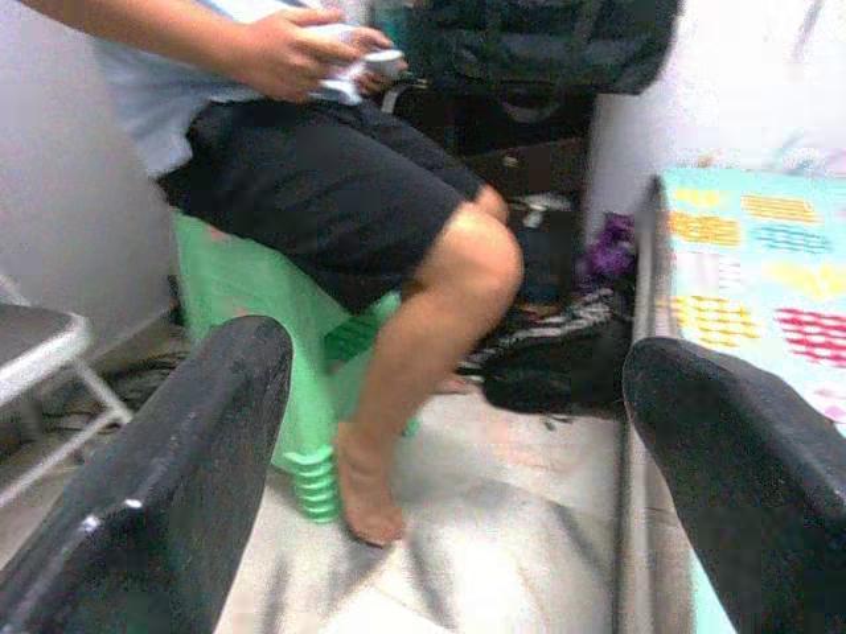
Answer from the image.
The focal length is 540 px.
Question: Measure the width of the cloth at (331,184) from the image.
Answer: I'd say 0.312 m.

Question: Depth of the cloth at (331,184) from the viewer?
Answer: About 0.608 m from the camera.

